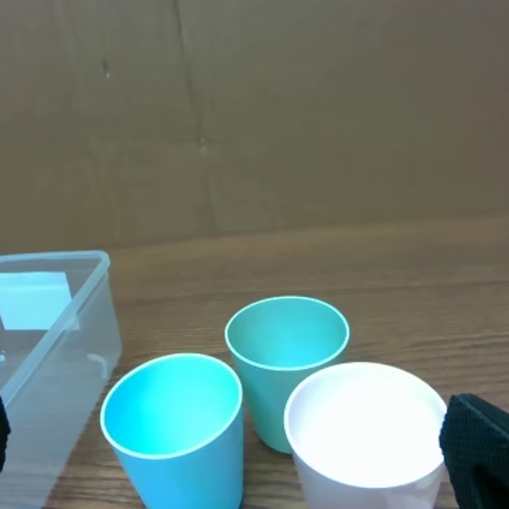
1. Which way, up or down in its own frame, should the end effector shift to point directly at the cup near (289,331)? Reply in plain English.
The gripper should go down.
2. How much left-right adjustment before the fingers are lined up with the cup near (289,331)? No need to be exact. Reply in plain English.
0.05 meters to the right, approximately.
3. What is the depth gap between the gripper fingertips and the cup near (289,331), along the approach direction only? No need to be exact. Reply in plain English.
0.20 meters along the approach axis.
